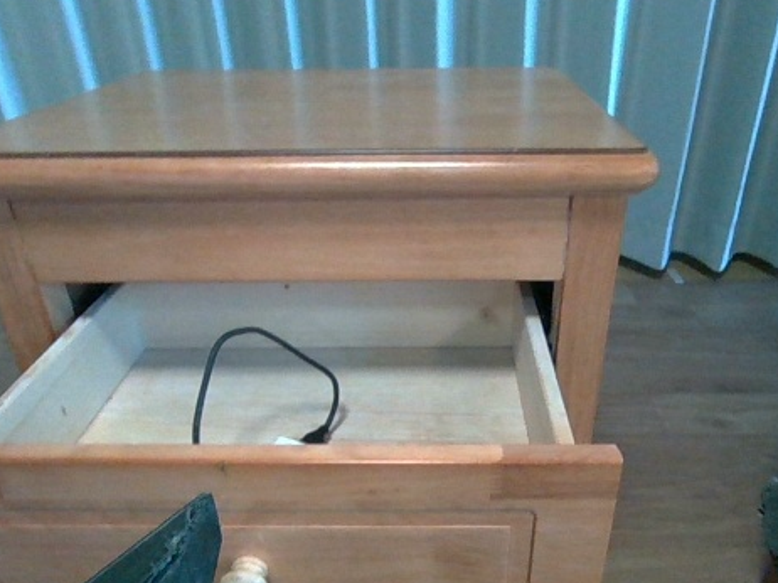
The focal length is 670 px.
forward reach from the jaw tips to the open drawer at (394, 538) (inches) = 6.6
L/R of the open drawer at (394, 538) w.r.t. gripper = left
